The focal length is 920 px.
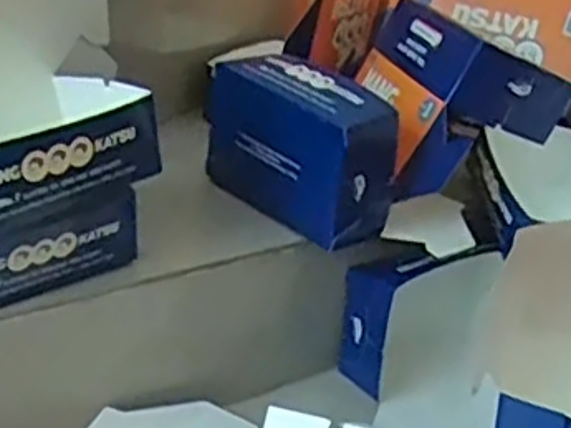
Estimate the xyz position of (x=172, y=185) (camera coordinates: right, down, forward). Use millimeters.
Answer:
(-101, -25, 826)

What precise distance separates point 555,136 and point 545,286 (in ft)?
0.636

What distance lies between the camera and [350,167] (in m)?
0.694

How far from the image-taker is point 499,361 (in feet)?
2.570

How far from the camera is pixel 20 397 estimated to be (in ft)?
2.613

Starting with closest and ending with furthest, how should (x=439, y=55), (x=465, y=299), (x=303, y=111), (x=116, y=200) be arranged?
(x=116, y=200), (x=303, y=111), (x=439, y=55), (x=465, y=299)

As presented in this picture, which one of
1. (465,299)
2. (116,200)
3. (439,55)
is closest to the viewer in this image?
(116,200)

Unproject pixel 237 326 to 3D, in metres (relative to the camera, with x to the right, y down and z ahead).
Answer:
(-0.044, 0.103, 0.839)

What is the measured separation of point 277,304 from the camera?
0.828 metres

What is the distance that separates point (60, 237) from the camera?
604 mm

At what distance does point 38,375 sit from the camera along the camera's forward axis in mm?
805

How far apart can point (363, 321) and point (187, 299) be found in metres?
0.161

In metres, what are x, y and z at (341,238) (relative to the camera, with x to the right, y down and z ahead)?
(0.044, 0.019, 0.711)

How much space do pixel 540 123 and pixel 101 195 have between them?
38.3 centimetres

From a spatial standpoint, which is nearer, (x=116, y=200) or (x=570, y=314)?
(x=116, y=200)

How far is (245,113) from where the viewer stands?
0.760 meters

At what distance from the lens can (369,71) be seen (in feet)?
2.758

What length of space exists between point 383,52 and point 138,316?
0.329 meters

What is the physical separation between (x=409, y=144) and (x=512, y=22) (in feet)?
0.760

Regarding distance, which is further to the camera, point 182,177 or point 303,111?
point 182,177

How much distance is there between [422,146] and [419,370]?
25.3 centimetres

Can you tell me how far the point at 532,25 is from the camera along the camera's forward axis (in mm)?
912

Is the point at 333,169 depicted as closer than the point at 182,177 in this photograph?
Yes
